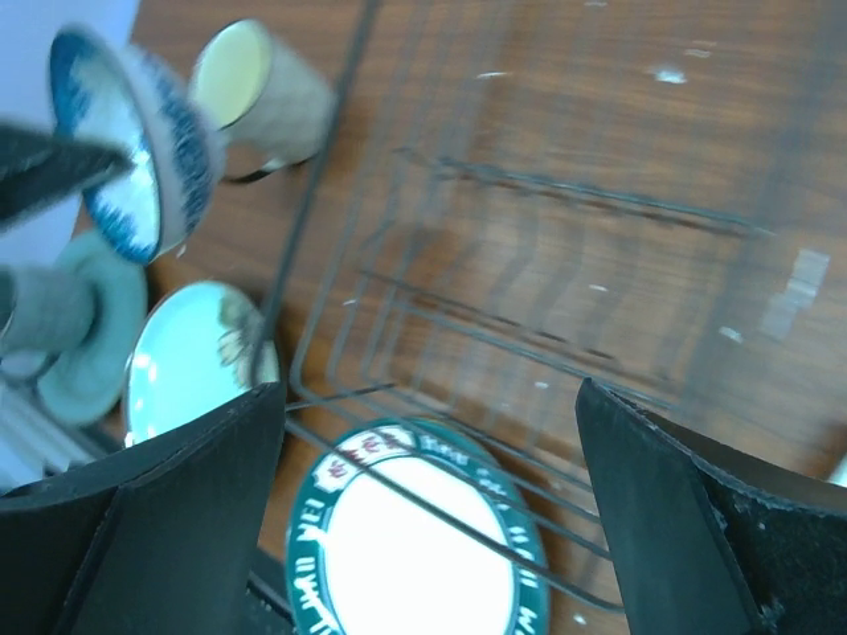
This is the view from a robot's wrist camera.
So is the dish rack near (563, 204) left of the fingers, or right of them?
I'd say right.
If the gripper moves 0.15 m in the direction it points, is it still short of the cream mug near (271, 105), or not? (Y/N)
Y.
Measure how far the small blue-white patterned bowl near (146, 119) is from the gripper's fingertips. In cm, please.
19.5 cm in a straight line.
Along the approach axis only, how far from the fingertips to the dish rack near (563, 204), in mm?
Something like 208 mm.
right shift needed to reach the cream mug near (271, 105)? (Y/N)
N.
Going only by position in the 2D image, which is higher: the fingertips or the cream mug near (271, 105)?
In the 2D image, the cream mug near (271, 105) appears higher than the fingertips.
